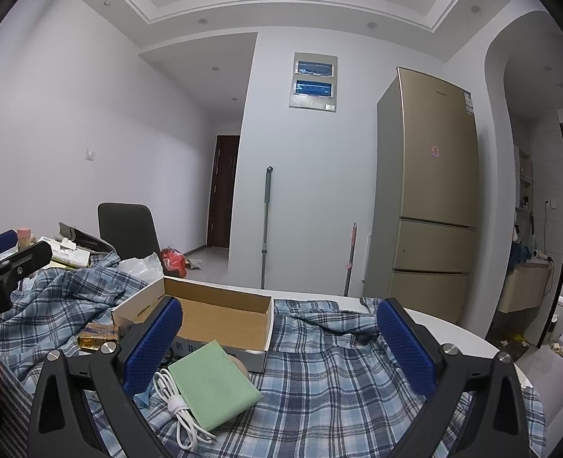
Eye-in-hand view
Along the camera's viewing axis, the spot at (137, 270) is 46 cm out.
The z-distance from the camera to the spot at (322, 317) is 41 cm.
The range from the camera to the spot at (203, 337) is 32 cm.
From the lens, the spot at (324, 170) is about 145 cm away.
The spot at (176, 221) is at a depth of 307 cm.
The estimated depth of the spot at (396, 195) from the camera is 103 cm.
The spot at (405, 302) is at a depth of 99 cm.
